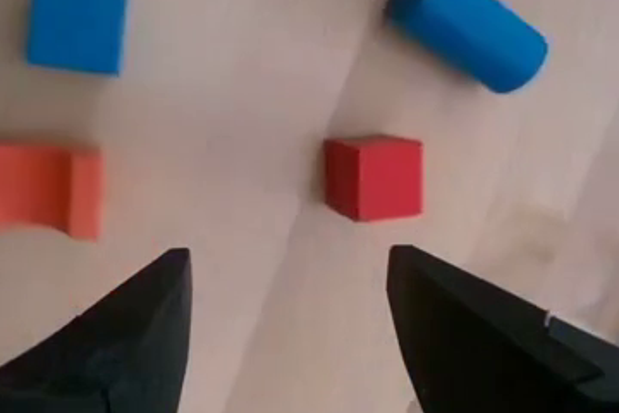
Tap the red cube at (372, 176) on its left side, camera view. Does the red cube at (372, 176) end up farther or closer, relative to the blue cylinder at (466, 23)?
Closer
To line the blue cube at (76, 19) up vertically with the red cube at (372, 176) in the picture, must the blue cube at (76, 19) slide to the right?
Yes
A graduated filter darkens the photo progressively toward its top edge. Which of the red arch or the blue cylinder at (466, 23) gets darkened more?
The blue cylinder
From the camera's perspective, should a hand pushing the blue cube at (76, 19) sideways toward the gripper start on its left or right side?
Left
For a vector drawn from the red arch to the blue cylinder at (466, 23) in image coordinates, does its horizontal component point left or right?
Right
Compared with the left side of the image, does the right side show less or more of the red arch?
Less
